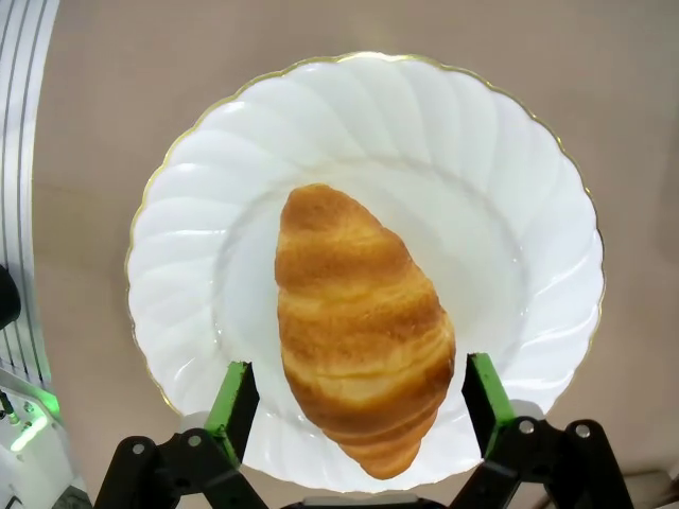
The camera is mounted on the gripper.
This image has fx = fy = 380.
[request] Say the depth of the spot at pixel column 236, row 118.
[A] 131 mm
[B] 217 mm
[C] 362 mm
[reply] A
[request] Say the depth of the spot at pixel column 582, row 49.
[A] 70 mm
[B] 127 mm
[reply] B
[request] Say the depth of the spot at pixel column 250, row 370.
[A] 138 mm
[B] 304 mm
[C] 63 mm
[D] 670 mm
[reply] A
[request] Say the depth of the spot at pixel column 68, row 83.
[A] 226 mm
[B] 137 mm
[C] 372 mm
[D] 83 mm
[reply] B
